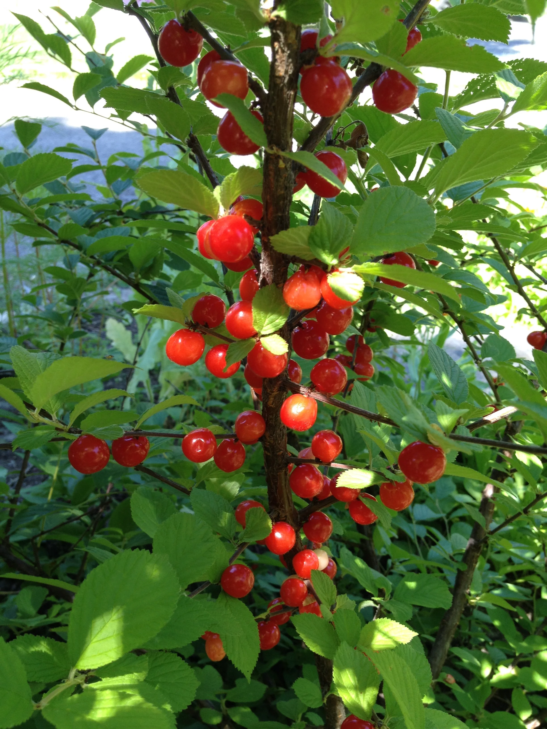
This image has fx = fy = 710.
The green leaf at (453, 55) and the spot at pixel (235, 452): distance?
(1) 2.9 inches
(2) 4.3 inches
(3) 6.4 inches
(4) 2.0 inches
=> 3
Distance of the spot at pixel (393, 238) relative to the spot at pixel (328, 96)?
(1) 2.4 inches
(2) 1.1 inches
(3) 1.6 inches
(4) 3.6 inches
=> 3
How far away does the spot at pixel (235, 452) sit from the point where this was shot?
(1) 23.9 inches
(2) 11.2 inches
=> 2
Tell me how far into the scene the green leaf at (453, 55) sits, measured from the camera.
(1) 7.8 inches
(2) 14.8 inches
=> 1
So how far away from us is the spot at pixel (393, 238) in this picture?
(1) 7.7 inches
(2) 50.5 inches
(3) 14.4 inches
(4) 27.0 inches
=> 1
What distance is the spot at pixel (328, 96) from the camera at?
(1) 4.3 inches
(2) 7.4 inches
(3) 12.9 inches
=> 2
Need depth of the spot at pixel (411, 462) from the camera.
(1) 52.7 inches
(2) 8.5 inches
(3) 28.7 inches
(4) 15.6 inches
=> 2
